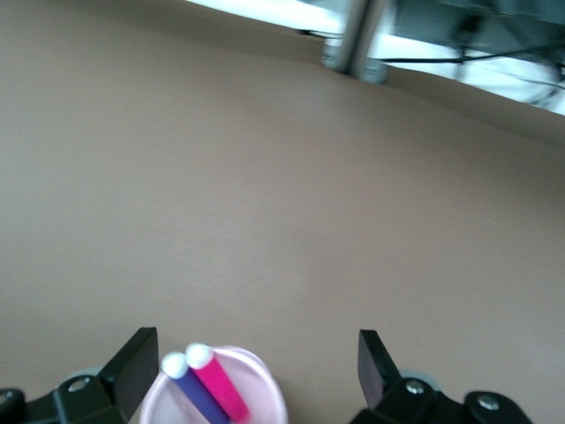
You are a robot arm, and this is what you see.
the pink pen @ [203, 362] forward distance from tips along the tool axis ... 5 centimetres.
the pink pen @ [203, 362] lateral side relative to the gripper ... Left.
